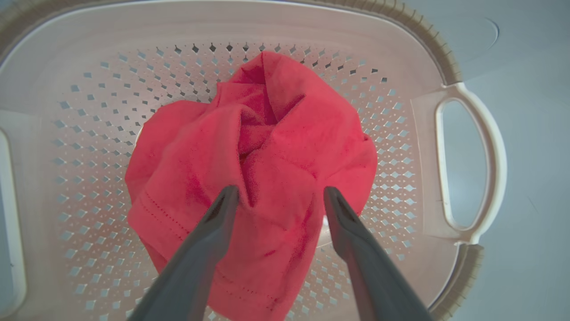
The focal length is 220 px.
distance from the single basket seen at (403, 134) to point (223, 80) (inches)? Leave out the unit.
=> 5.4
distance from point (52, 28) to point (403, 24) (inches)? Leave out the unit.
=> 7.0
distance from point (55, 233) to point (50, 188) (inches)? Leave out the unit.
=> 1.2
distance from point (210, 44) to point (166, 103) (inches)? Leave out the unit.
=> 2.6
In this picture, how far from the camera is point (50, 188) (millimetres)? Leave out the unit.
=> 137
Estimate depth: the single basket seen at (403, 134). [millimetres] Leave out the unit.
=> 153
